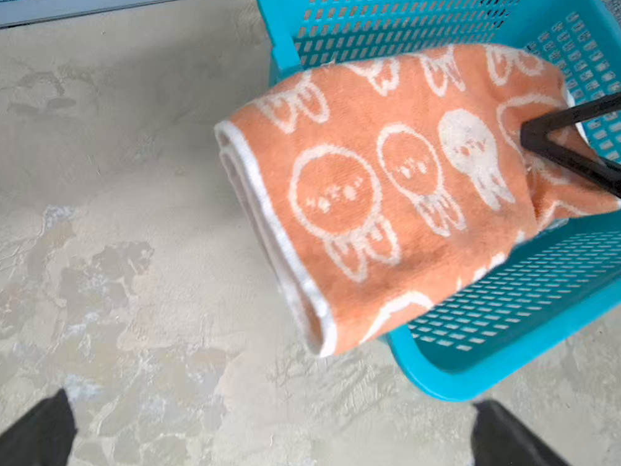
[request] What's the camera's distance to the orange towel located at 375,188? In centimetres, please.
[reply] 22.2
[request] Can you tell if the spot at pixel 587,456 is more than 23 centimeters away from the camera? (Y/N)
[reply] Y
[request] Let me know the depth of the spot at pixel 378,201. In centimetres, please.
[reply] 22.1
[request] Compute the depth of the spot at pixel 497,75 in camera coordinates. In centimetres, please.
[reply] 29.3
